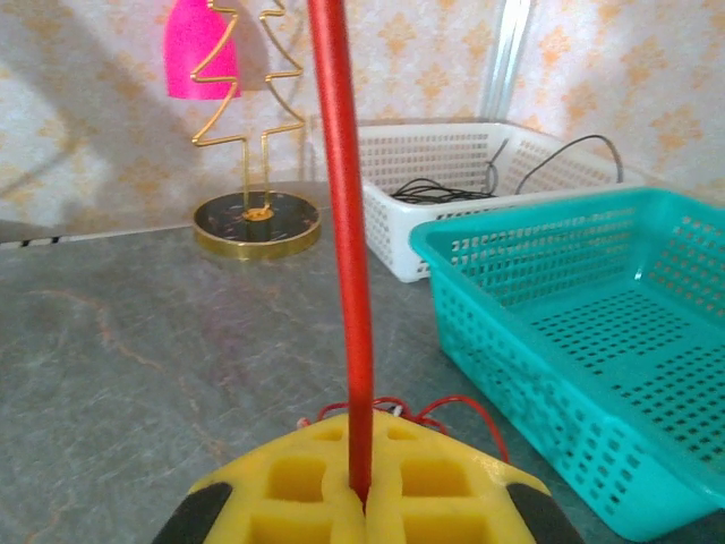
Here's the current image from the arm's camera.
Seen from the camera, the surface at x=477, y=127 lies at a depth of 0.671 meters.
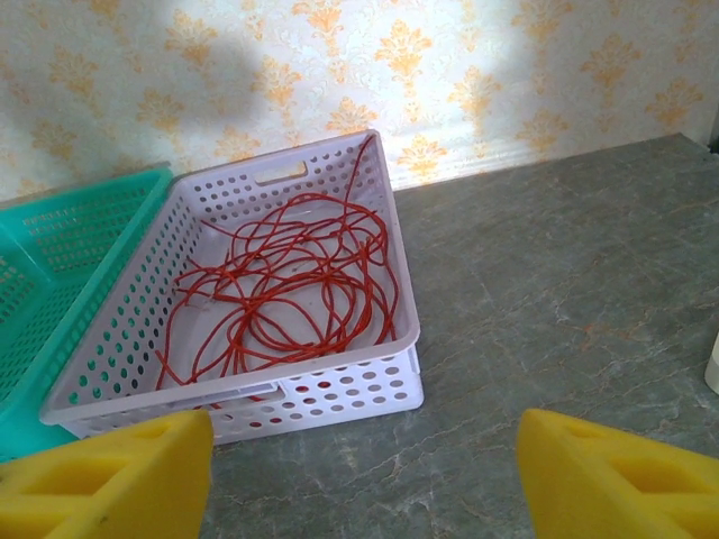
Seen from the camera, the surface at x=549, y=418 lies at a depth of 0.083 meters.
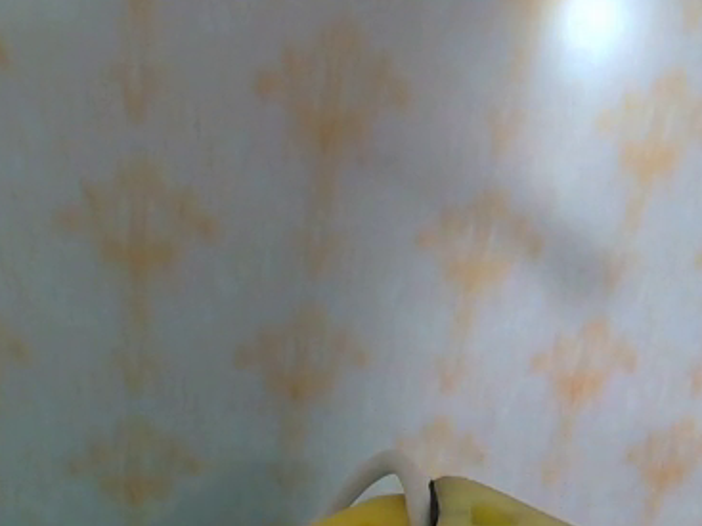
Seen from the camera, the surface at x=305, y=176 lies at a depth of 0.306 meters.
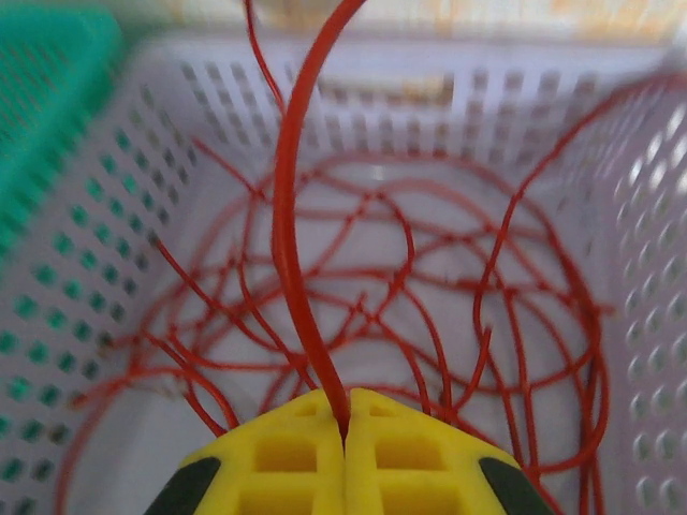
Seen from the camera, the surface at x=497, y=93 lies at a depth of 0.195 meters.
